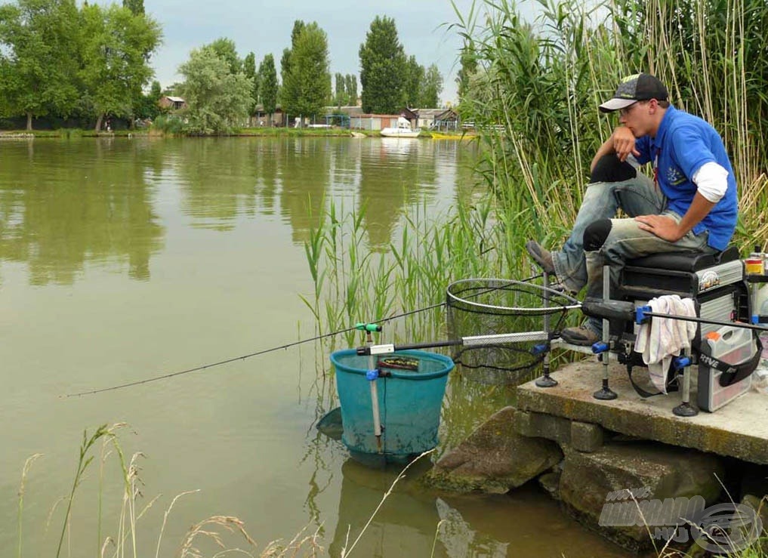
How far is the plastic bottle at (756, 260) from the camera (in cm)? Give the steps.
Endpoints: (756, 245), (756, 275)
Actual span ~ 14.1 cm
Span in the image = 275 - 245 = 30 px
Focal length ~ 860 px
Depth = focal length * actual span / span in the image = 860 * 14.1 / 30 = 404.2 cm
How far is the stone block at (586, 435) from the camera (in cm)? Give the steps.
Endpoints: (570, 437), (603, 437)
Actual span ~ 14.6 cm
Span in the image = 603 - 570 = 33 px
Depth = focal length * actual span / span in the image = 860 * 14.6 / 33 = 380.5 cm
